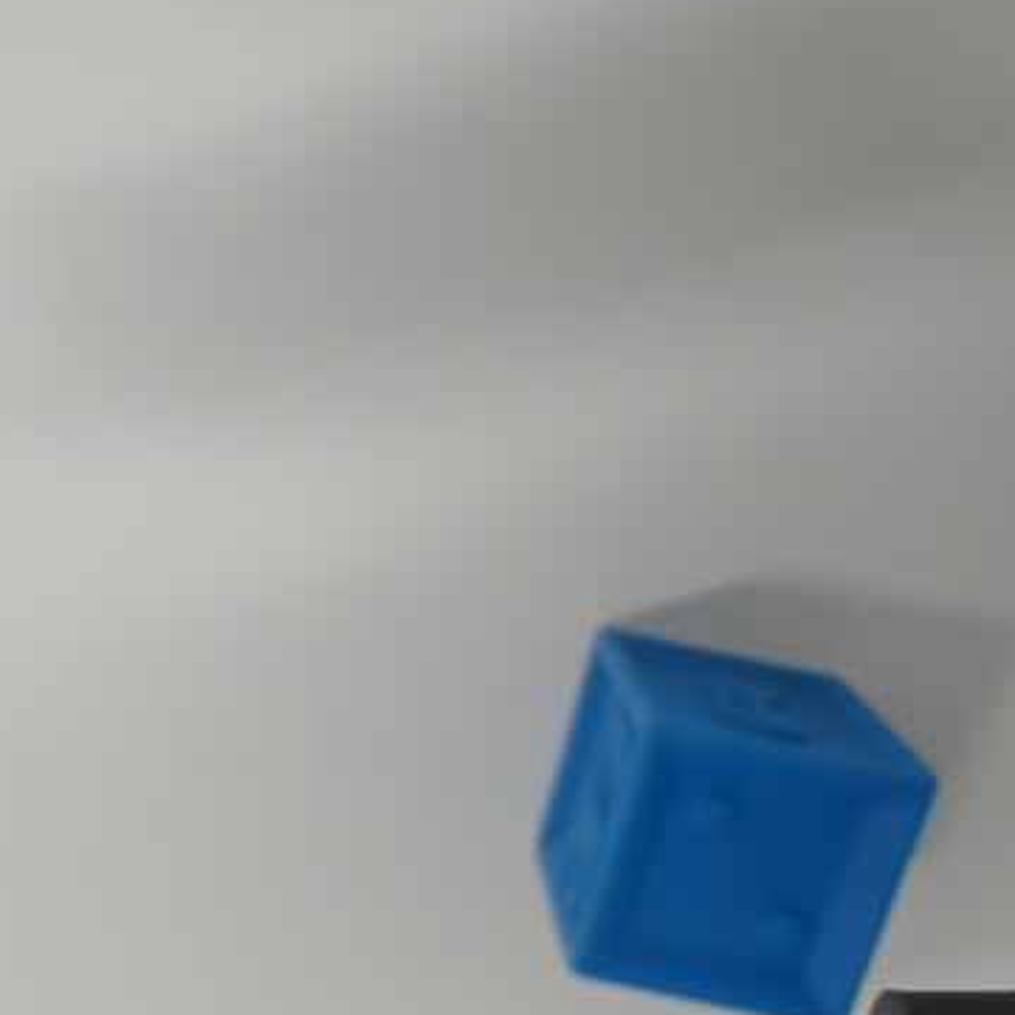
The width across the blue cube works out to 72 mm.
